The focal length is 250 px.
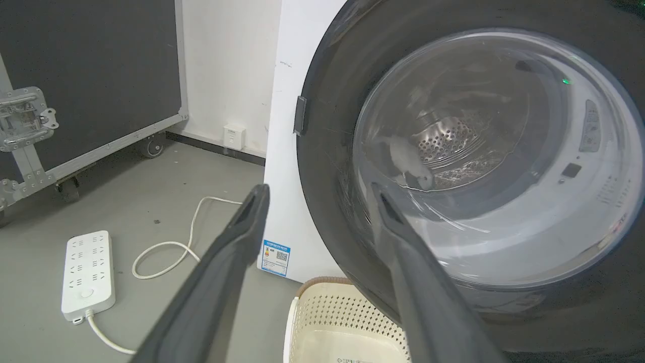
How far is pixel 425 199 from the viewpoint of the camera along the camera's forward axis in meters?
0.478

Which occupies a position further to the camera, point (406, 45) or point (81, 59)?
point (81, 59)

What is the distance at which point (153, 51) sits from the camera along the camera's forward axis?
0.859 m

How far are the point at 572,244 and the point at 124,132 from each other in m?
1.242

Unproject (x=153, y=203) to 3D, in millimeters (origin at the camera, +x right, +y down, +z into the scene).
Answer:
(-581, 98, 846)

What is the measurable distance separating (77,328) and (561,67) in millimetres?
986

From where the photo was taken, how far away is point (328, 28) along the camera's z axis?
34.4 centimetres

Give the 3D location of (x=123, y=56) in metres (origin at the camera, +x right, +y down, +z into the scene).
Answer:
(-0.625, -0.378, 0.750)

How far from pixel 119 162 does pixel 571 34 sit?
1.398m

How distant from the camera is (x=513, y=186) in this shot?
421mm

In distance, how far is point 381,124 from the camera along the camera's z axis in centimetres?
42.7

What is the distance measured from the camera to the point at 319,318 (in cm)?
56.3

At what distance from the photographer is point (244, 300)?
0.602 m

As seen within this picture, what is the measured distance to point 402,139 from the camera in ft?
1.444

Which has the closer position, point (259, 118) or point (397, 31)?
point (397, 31)

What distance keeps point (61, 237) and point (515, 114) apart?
3.662 ft

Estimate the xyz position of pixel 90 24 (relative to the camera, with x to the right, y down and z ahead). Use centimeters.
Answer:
(-61.7, -40.6, 61.9)

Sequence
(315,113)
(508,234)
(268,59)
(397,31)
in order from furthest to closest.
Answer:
(268,59) > (508,234) > (315,113) > (397,31)

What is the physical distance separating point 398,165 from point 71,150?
887mm

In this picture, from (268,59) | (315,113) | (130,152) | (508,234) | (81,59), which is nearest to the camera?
(315,113)

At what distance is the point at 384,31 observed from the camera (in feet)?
1.089

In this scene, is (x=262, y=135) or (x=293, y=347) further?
(x=262, y=135)

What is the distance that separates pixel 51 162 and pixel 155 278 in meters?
0.428
